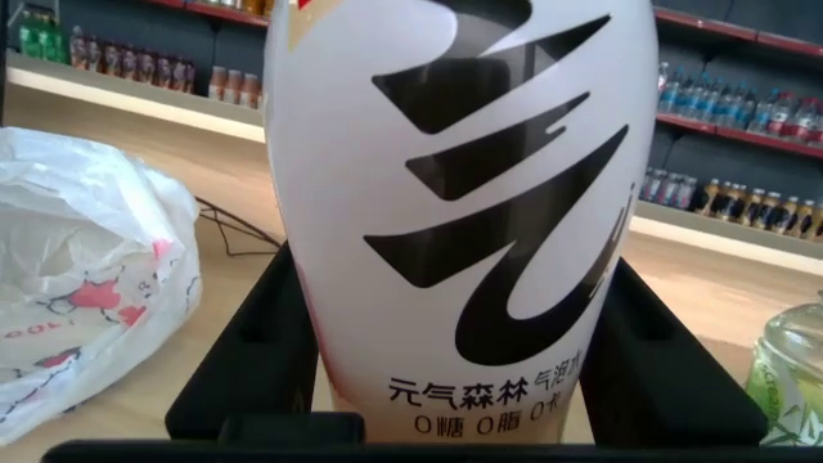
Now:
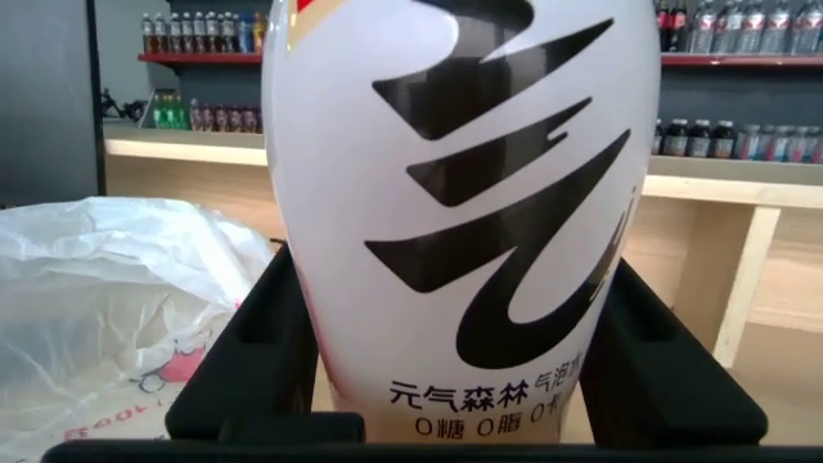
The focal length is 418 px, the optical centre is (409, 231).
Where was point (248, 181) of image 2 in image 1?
[161, 135]
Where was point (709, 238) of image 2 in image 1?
hidden
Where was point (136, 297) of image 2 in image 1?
[41, 230]
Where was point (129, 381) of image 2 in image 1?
[36, 303]
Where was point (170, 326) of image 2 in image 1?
[76, 258]
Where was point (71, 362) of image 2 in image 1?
out of view
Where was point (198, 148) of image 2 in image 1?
[119, 96]
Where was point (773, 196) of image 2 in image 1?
hidden
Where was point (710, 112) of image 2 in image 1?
hidden
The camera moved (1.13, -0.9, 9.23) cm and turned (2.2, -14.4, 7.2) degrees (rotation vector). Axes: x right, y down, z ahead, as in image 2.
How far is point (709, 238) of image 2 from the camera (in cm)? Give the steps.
Same point in image 1: hidden, so can't triangulate
Depth ≈ 36.0 cm
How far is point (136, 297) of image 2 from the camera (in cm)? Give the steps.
Same point in image 1: (41, 230)
Lens distortion: small
Corrected for the turn = (41, 230) rotated by (-2.2, 14.4, -7.2) degrees = (199, 278)
Shift in x = 199 - 136 = 63 px
Pixels from centre = 199 - 409 = -210 px
Depth = (focal length · move right - pixels from centre · move ahead) / shift = (418 · 1.13 - (-210) · 9.23) / 63 = (472.34 - (-1938.3)) / 63 = 2410.64 / 63 = 38.3 cm
